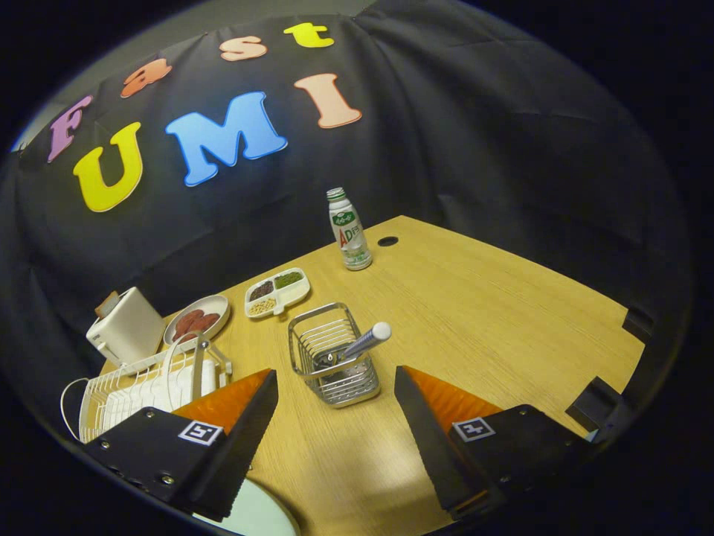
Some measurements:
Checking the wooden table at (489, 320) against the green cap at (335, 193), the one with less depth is the wooden table.
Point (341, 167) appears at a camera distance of 730 mm.
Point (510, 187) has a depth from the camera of 575 mm.
